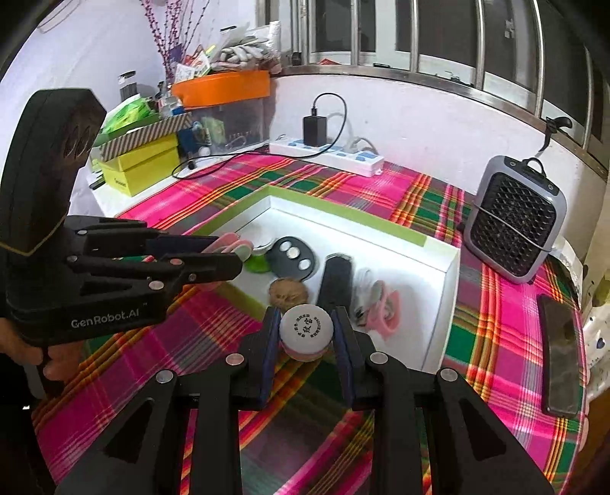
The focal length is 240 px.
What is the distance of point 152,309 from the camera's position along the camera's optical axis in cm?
8.5

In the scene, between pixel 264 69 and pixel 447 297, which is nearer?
pixel 447 297

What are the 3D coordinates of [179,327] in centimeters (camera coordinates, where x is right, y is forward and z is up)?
(-10.8, 17.8, -6.3)

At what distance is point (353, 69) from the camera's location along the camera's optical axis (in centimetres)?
39.4

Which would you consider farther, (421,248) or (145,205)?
(145,205)

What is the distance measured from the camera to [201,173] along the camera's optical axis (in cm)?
43.6

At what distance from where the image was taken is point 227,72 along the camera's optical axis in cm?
38.1

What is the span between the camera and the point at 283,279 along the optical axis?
7.29 inches

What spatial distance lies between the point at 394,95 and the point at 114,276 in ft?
1.759

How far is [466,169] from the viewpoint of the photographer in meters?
0.373

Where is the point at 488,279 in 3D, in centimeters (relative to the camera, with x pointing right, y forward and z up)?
(22.0, 21.3, -2.8)

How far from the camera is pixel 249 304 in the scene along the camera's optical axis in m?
0.169

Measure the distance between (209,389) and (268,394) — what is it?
2.1 cm

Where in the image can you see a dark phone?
(560,365)

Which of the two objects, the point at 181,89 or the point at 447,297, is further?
the point at 181,89

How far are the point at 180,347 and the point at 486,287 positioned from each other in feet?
1.031

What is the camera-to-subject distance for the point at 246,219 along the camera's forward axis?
0.919ft

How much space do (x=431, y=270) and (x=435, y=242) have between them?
33mm
